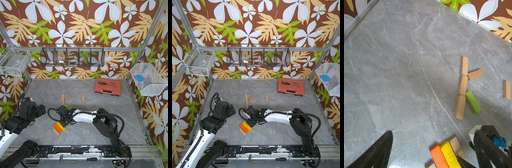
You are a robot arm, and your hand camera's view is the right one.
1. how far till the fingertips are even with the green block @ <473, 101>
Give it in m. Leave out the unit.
0.211
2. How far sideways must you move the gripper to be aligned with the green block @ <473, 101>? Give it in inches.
right: 5.7
